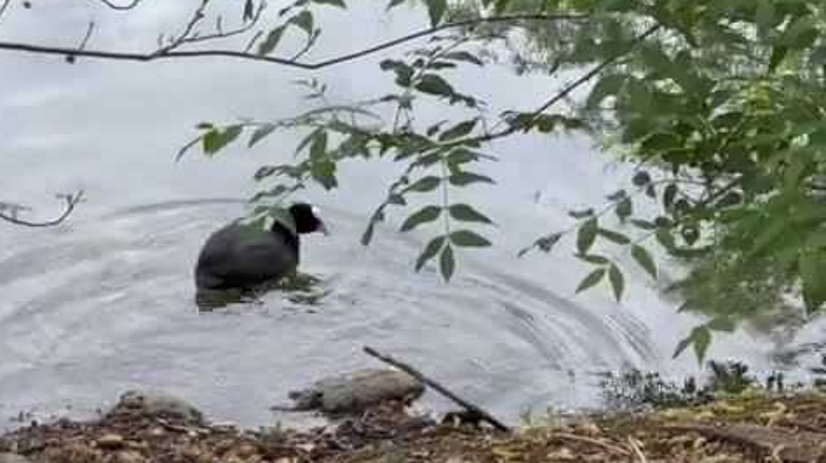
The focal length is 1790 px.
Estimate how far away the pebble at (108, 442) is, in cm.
499.2
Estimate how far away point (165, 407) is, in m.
5.645
